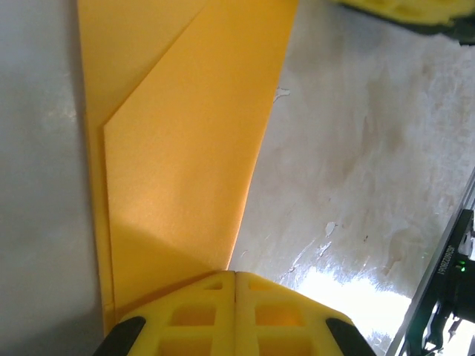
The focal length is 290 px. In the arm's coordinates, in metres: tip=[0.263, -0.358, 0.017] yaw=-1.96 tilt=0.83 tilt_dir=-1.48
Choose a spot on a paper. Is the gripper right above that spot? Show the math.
Paper: pixel (186, 148)
Spot straight below the gripper: (227, 283)
Offset right in the image ≈ -0.015 m
Offset up in the image ≈ 0.044 m
Image right, in the arm's axes = (cos(yaw), sin(yaw)) = (cos(-1.96), sin(-1.96)) = (-0.379, -0.925)
Image up, in the arm's axes = (-sin(yaw), cos(yaw)) = (0.925, -0.379)
Move = offset right · image right + offset up · image up = -0.015 · (-0.379, -0.925) + 0.044 · (0.925, -0.379) = (0.046, -0.003) m
New position = tip + move = (0.263, -0.358) + (0.046, -0.003) = (0.309, -0.361) m
Distance to move = √(0.046² + (-0.003)²) = 0.046 m
Lined up (within 0.02 m)? 0.046 ≥ 0.02, so no
